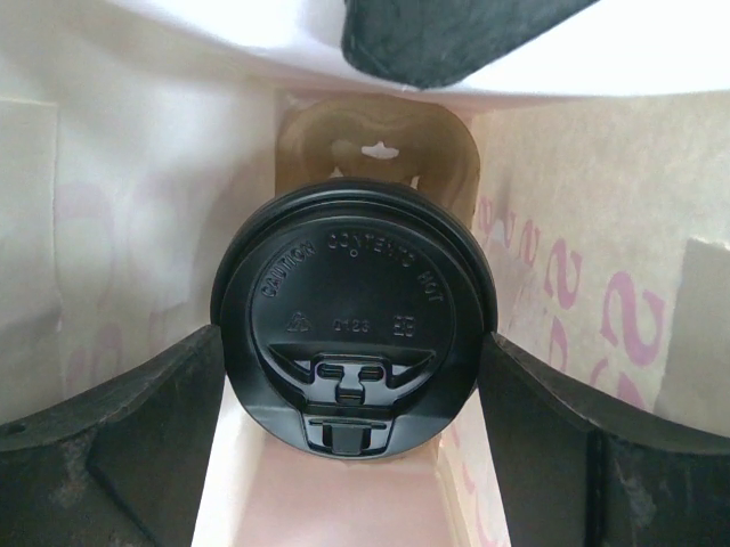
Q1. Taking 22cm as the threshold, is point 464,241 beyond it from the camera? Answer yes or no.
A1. no

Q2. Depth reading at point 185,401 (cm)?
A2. 11.0

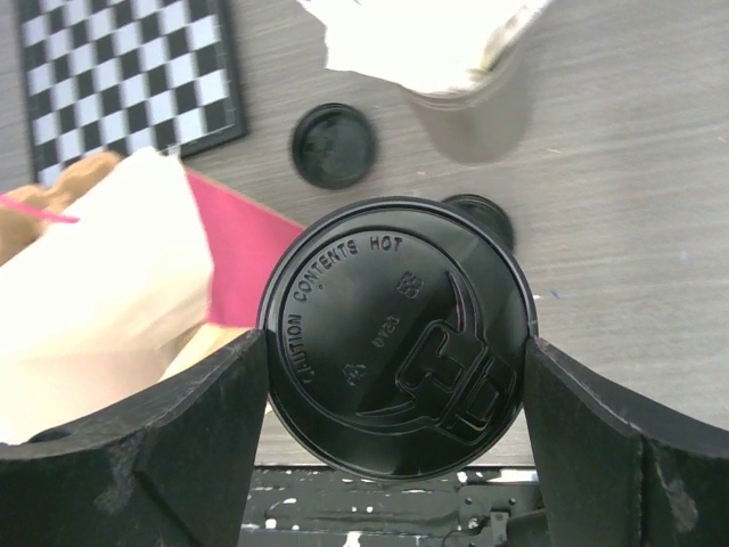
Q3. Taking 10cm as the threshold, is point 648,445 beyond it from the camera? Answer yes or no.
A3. no

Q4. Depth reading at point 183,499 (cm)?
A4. 8.9

